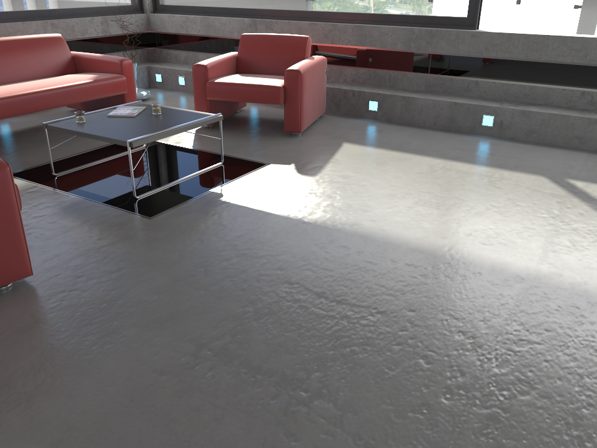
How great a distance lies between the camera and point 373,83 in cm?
656

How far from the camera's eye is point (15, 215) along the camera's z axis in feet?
8.90

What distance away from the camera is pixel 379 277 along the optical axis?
118 inches

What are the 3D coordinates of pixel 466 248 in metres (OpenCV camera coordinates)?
(1.00, 0.15, 3.32)

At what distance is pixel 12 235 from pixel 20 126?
366cm

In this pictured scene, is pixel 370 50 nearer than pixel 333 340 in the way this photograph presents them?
No

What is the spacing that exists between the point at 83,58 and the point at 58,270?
3861mm

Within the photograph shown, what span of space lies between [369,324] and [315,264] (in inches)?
24.7

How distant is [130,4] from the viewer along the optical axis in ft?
25.9

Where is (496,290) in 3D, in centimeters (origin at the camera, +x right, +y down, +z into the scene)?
(102, 34, 288)

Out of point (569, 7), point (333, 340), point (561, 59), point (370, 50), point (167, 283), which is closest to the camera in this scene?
point (333, 340)

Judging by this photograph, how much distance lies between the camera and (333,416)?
80.4 inches

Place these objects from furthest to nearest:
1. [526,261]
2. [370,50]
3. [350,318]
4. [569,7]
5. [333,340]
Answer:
[569,7] > [370,50] > [526,261] > [350,318] > [333,340]

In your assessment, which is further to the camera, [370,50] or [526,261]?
[370,50]

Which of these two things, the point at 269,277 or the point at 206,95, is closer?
the point at 269,277

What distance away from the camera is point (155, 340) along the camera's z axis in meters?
2.45

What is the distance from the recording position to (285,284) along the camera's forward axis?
2.91m

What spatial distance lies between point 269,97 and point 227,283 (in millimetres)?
2921

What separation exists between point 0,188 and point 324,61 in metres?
4.15

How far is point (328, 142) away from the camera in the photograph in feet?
17.8

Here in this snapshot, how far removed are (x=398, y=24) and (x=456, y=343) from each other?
15.6ft

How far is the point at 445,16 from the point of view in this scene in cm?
602

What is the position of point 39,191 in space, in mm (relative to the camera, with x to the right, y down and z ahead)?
(-1939, -243, 4110)
